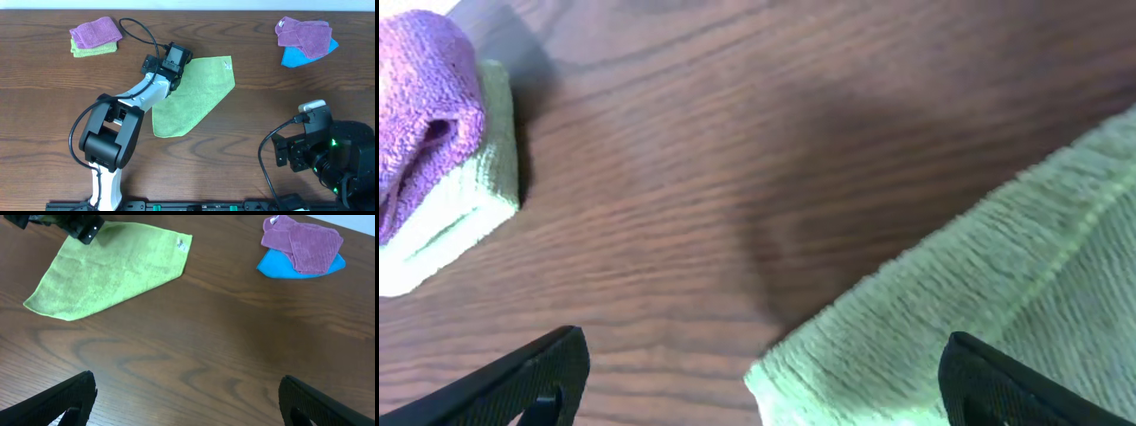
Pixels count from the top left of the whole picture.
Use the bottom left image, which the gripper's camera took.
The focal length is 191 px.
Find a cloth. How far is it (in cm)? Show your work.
Position in the image: (112, 268)
Edge pixels: (32, 294), (183, 234)
Size in pixels = √((183 − 32)² + (294 − 234)²) = 162 px
Physical size ≈ 39.0 cm
Depth = focal length × physical size ÷ size in pixels = 191 × 39.0 ÷ 162 = 46.0 cm
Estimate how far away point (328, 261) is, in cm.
45.9
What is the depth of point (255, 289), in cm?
47.5
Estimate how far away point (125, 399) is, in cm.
37.3
